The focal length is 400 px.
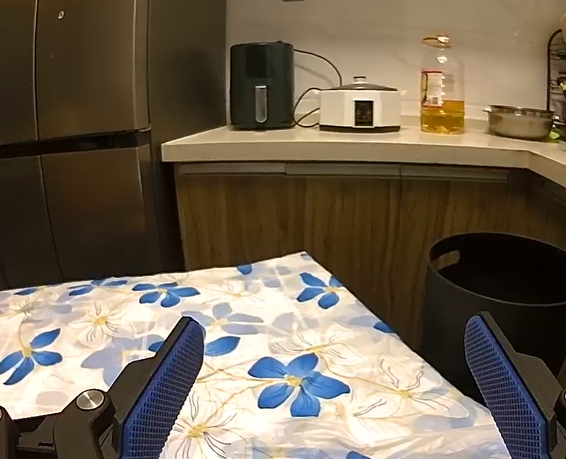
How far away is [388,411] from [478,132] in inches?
46.69

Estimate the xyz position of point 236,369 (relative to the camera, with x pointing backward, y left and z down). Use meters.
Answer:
(-0.378, 0.049, 0.142)

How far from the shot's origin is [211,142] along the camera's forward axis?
1001mm

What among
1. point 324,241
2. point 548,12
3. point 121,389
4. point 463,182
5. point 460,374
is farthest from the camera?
point 548,12

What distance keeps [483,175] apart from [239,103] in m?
0.790

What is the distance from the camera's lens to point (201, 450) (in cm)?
27.9

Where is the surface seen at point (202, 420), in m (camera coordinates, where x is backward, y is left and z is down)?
(-0.311, 0.075, 0.167)

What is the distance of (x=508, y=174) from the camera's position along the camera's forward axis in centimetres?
89.0

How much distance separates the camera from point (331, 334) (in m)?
0.450

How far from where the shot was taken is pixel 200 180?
104.6cm

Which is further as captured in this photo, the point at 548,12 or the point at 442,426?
the point at 548,12

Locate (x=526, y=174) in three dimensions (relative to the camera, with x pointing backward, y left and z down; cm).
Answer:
(-87.4, -63.3, -14.4)

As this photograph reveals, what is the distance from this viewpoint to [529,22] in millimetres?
1174

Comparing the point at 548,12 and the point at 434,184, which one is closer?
the point at 434,184

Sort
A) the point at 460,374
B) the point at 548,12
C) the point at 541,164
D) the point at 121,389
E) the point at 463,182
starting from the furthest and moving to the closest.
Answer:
the point at 548,12, the point at 463,182, the point at 541,164, the point at 460,374, the point at 121,389

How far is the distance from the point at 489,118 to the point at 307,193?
0.758 m

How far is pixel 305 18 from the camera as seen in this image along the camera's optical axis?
1.349m

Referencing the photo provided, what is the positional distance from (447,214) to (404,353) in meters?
0.646

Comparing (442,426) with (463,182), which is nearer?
(442,426)

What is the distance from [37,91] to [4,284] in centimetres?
72.9

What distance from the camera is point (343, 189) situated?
3.232ft

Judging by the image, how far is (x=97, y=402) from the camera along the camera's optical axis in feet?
0.261

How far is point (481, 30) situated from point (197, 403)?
5.083ft
